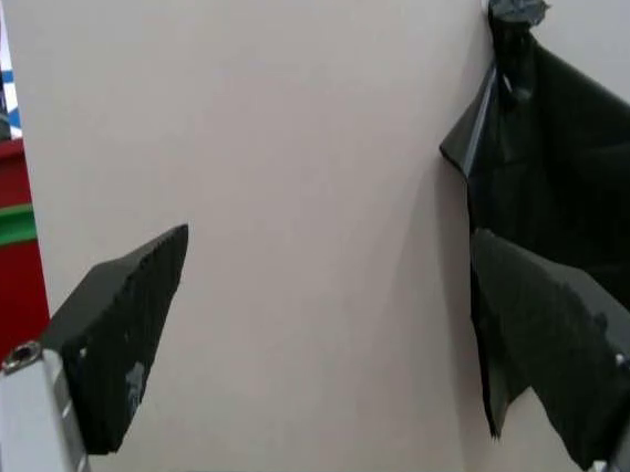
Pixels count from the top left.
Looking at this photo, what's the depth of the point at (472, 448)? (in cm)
Around 50.0 centimeters.
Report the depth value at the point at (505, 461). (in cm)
That's 51.1 centimeters.
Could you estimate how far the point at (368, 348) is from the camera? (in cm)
Somewhere near 46.3 centimeters.
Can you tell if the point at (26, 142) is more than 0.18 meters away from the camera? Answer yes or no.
yes
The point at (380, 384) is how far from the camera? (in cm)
Close to 46.6 centimeters.
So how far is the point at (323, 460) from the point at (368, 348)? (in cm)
It comes to 11.8 centimeters.
